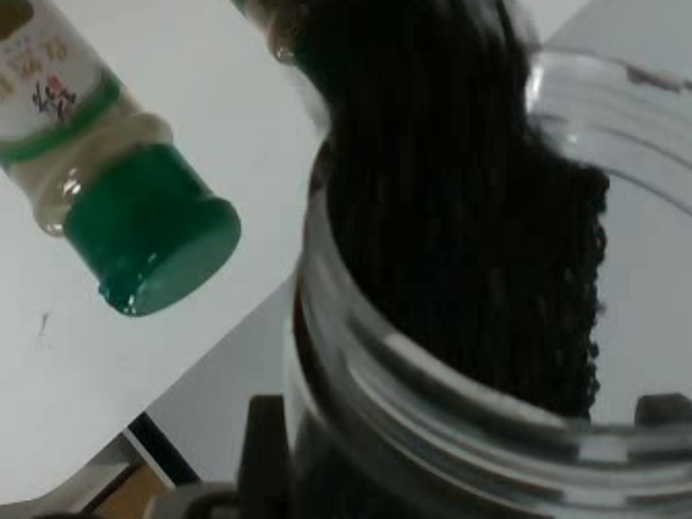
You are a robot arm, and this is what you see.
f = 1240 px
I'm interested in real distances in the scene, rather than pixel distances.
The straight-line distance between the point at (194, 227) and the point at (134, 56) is 166 mm.
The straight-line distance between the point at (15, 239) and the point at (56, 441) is 282 mm.
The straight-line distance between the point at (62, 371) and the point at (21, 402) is 26 mm.
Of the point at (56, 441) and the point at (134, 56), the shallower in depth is the point at (134, 56).
